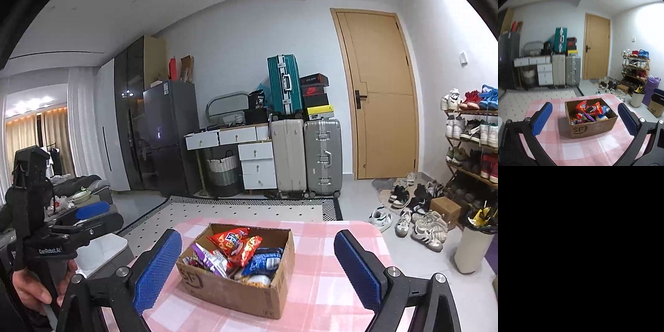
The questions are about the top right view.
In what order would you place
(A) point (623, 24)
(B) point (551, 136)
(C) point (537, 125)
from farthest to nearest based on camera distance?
(A) point (623, 24)
(B) point (551, 136)
(C) point (537, 125)

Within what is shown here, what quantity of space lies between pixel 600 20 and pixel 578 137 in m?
3.631

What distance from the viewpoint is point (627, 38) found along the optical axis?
2.177m

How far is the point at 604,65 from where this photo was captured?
10.655 ft

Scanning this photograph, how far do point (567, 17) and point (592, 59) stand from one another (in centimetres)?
193.6

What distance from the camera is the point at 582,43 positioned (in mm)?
2562

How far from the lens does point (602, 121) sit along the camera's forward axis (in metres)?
0.298

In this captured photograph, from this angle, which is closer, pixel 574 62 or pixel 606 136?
pixel 606 136

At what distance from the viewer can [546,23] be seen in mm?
1849

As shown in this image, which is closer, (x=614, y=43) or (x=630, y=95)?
(x=630, y=95)

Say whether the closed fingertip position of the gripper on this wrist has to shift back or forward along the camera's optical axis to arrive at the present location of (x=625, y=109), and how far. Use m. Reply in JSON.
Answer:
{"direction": "back", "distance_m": 0.043}

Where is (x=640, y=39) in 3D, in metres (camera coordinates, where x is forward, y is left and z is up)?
(1.679, -1.878, 1.389)

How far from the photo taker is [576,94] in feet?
6.836

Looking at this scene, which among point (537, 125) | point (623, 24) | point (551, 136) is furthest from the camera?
point (623, 24)

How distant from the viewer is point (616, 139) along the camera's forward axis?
0.959 ft

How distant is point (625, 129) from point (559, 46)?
2285mm

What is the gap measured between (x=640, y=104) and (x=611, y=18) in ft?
12.298

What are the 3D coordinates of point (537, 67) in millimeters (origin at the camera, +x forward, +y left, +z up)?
(1896, 1218, 423)

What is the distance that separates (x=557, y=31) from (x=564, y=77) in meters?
1.424

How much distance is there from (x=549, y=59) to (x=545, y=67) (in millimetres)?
235

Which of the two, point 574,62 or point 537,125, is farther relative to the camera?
point 574,62

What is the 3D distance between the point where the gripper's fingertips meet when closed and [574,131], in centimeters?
23.6

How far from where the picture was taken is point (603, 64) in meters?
3.207

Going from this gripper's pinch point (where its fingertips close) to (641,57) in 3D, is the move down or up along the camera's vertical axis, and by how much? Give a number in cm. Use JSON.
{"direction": "up", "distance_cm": 67.7}

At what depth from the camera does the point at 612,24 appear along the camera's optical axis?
2654 millimetres

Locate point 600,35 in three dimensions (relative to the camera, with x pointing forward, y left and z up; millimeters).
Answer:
(2697, -785, 1928)

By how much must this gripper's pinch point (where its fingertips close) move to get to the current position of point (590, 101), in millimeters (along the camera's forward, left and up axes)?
(336, -52, -84)
